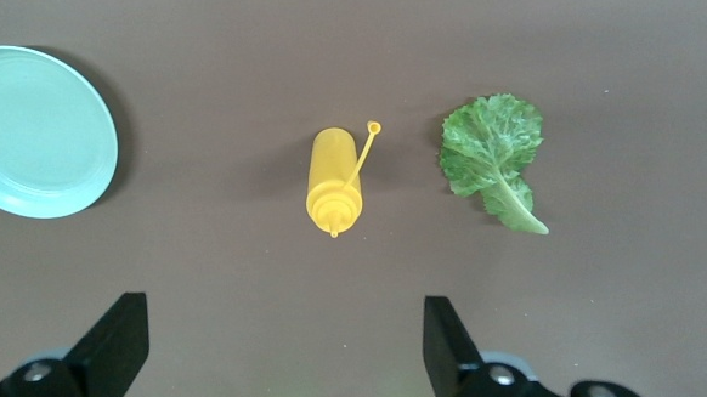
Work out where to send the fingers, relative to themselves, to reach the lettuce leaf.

Right by 19.6 centimetres, up by 2.0 centimetres, forward by 33.7 centimetres.

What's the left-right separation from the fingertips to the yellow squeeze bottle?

Right by 2.5 centimetres.

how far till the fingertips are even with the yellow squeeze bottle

21.9 centimetres.

